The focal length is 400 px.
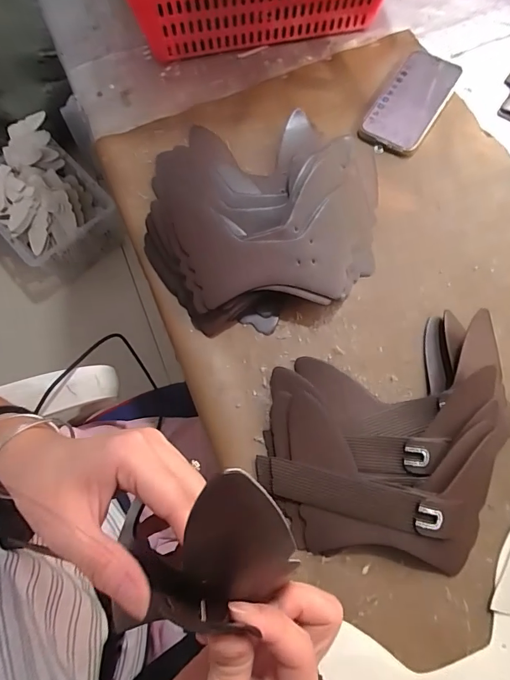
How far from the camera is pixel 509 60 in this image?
54.4 centimetres

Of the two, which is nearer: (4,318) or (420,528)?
(420,528)

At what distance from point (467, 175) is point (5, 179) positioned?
1.195 metres

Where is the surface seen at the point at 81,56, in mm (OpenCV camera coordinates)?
(-244, -399, 568)

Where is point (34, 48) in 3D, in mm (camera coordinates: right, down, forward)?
(-628, -830, 1149)

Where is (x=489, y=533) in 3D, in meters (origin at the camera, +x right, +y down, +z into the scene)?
(0.208, 0.172, 0.357)

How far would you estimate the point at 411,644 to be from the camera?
33.0 centimetres

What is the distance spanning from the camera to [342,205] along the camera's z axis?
430mm

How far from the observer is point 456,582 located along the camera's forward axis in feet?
1.133

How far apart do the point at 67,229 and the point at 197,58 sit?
2.315 feet

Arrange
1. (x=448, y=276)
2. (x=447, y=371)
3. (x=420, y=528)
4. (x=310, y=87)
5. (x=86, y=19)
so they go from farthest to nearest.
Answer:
(x=86, y=19), (x=310, y=87), (x=448, y=276), (x=447, y=371), (x=420, y=528)

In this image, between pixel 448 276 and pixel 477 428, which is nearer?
pixel 477 428

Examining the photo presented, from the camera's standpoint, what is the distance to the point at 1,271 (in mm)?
1331

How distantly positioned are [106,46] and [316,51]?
29.7 cm

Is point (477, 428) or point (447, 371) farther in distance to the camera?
point (447, 371)

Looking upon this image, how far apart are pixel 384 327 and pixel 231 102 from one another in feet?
1.159

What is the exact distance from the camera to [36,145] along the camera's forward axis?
3.785 ft

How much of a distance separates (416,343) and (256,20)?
0.453 m

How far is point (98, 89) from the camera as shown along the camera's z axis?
54.1cm

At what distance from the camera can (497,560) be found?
1.149 ft

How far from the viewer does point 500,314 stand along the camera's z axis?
425mm

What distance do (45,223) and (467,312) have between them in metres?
1.094

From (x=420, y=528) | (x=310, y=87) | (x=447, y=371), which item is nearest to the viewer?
(x=420, y=528)
